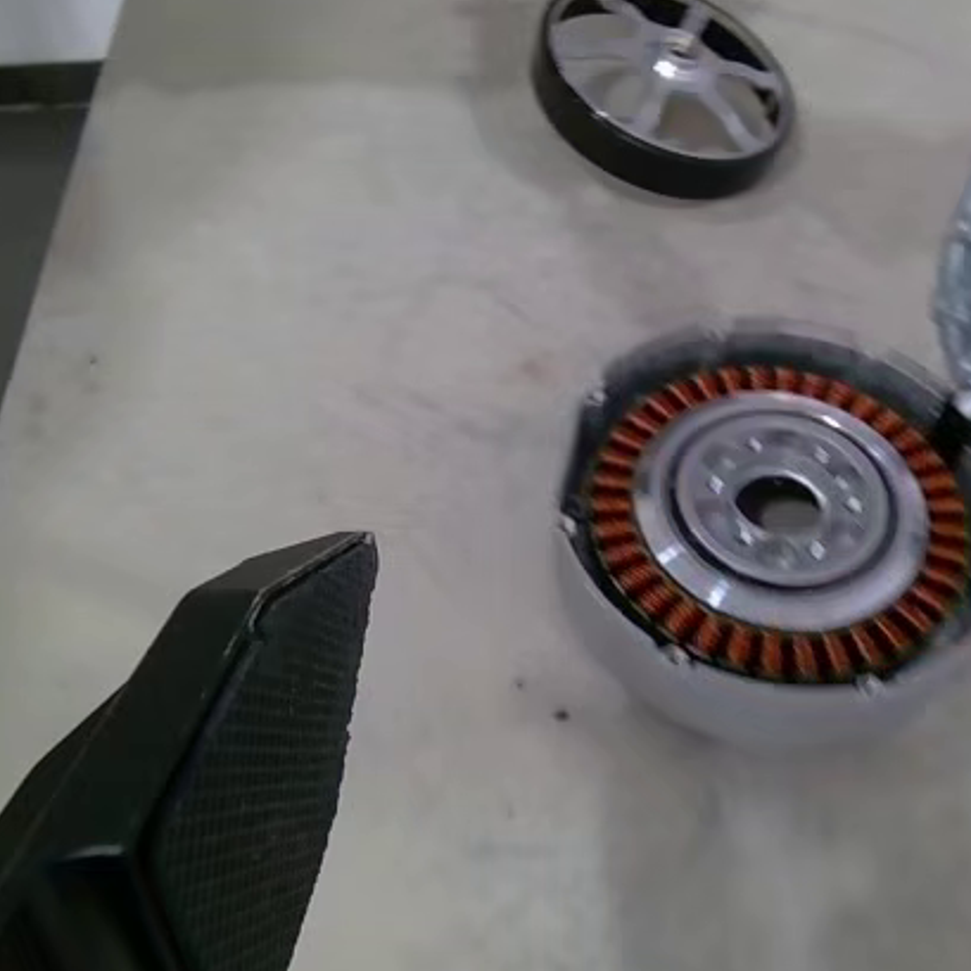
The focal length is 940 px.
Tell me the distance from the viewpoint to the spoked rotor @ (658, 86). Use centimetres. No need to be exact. Approximately 28 centimetres.
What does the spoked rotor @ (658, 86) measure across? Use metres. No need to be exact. Approximately 0.08 metres.
